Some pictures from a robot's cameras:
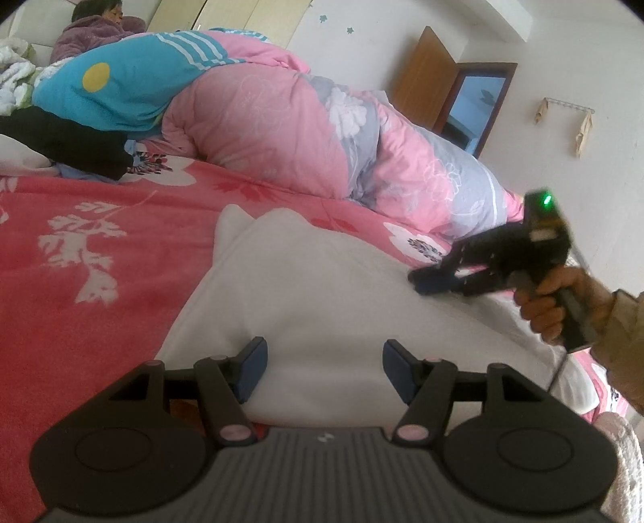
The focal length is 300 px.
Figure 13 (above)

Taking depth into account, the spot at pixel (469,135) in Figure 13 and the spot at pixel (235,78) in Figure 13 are 103.6 inches apart.
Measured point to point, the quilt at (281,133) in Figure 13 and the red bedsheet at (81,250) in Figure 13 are 16.4 inches apart.
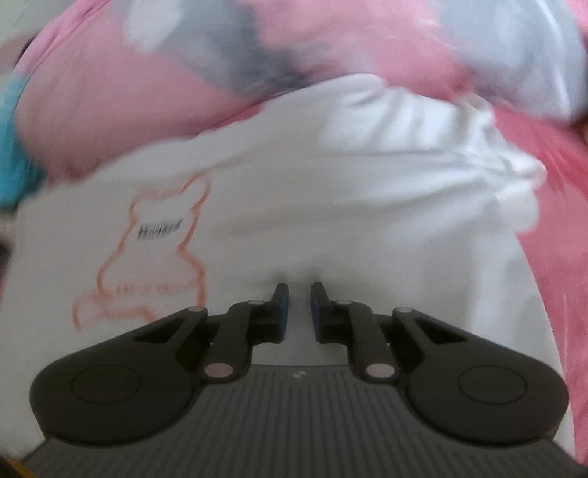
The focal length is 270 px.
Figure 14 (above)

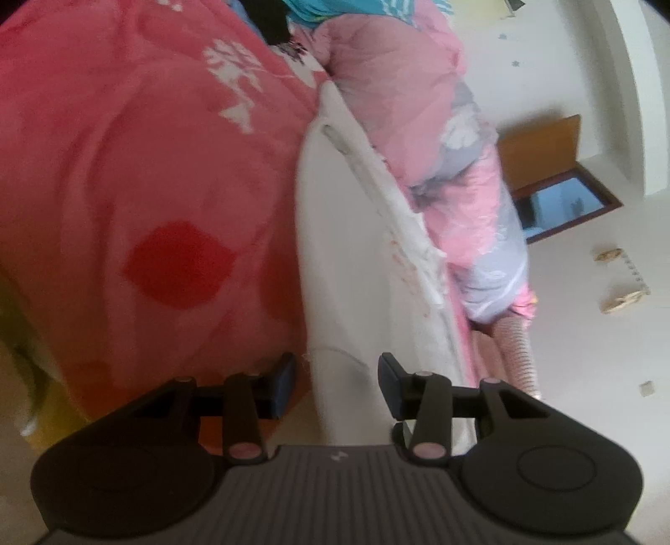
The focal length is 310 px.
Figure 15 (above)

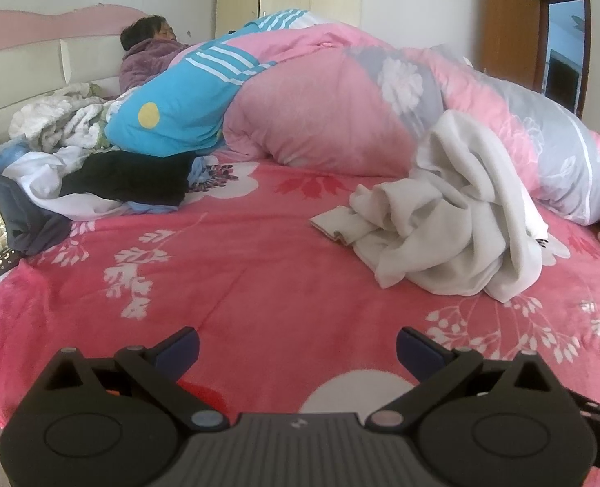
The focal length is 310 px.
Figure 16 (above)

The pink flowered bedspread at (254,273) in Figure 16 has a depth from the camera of 11.9 inches.
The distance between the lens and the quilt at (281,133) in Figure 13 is 19.1 inches.
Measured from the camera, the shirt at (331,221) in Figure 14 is 7.4 inches away.
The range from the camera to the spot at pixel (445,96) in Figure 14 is 9.2 inches.
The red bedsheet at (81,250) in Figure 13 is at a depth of 5.9 inches.
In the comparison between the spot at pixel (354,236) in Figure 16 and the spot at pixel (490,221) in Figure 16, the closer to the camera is the spot at pixel (490,221) in Figure 16.
